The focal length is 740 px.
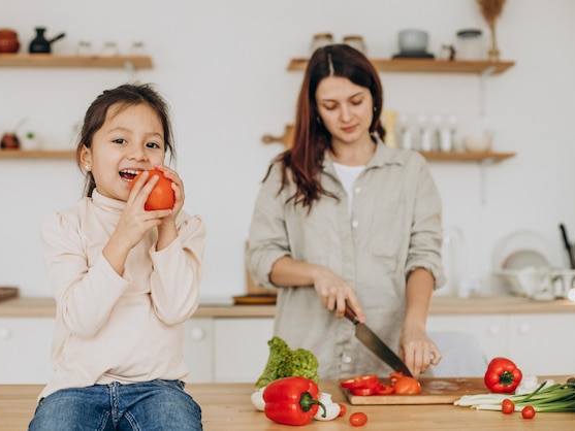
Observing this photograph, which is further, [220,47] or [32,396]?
[220,47]

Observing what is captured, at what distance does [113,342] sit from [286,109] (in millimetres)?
2575

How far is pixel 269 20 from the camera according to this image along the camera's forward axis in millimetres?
3821

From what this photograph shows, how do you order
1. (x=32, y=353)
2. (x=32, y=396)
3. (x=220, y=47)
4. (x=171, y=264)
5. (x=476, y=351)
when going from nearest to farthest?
(x=171, y=264) → (x=32, y=396) → (x=476, y=351) → (x=32, y=353) → (x=220, y=47)

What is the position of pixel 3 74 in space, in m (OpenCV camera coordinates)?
(-1.43, -0.71, 3.74)

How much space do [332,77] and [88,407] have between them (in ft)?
3.84

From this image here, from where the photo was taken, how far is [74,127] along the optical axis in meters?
3.58

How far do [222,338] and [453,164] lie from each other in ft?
5.16

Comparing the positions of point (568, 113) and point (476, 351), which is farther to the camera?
point (568, 113)

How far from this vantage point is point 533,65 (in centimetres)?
398

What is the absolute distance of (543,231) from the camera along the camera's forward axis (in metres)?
3.96

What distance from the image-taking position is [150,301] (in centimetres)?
145

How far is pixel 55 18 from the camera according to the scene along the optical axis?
12.3 ft

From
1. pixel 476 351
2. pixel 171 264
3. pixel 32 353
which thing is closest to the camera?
pixel 171 264

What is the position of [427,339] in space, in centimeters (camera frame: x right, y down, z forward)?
(35, 31, 185)

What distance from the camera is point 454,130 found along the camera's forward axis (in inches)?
148

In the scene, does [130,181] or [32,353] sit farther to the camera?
[32,353]

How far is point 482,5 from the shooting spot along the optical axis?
3841 mm

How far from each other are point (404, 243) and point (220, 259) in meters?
1.75

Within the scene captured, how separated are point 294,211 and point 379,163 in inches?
11.4

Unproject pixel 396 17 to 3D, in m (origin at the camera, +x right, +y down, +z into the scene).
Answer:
(0.57, -1.04, 3.88)

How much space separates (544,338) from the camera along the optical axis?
11.0ft

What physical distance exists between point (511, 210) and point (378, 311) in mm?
2050
